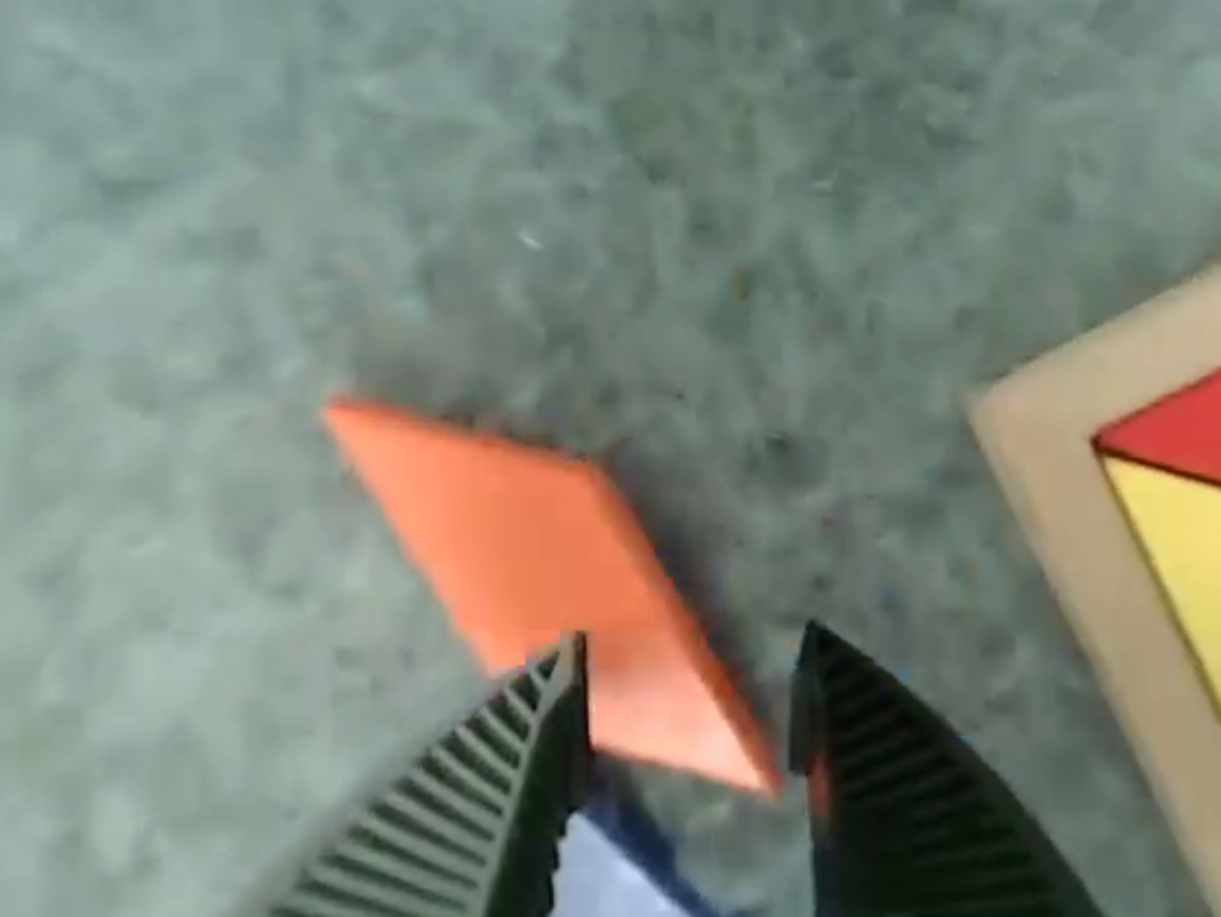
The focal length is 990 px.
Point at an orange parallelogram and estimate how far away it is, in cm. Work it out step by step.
Pixel: (550, 578)
Endpoints: (473, 648), (644, 534)
Apparent size = √((644 - 473)² + (648 - 534)²) = 206 px
True size ≈ 2.8 cm
Distance = focal length · true size / apparent size = 990 · 2.8 / 206 = 13.5 cm
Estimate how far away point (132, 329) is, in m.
0.129
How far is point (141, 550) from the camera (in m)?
0.135
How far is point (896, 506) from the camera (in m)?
0.130
